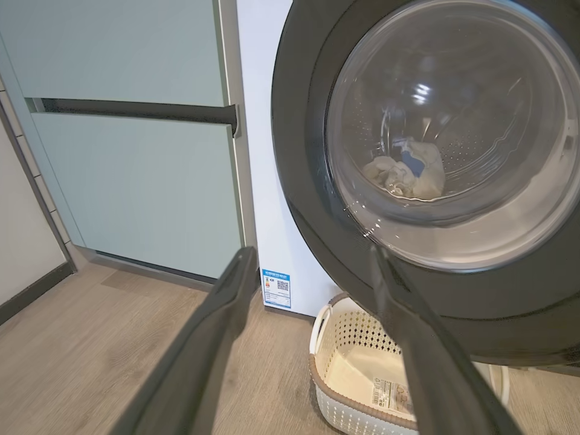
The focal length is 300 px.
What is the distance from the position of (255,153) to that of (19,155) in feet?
2.191

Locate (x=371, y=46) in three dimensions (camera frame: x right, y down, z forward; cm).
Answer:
(10.9, -22.8, 38.0)

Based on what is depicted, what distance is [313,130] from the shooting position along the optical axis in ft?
1.487

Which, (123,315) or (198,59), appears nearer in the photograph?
(198,59)

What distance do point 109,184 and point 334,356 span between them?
2.078ft

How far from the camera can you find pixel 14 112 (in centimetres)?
70.9

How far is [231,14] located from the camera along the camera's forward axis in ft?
1.375

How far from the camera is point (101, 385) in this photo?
25.61 inches

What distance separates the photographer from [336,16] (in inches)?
14.31

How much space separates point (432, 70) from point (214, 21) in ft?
1.027

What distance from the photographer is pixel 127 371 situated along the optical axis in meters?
0.675

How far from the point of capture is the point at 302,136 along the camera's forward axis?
1.490 feet

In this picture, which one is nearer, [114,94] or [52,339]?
[114,94]

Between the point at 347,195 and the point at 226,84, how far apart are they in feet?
0.873

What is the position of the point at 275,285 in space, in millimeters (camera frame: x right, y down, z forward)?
(-32, 156, 692)

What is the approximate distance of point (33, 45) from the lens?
0.567 m

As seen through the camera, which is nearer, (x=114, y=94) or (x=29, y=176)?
(x=114, y=94)
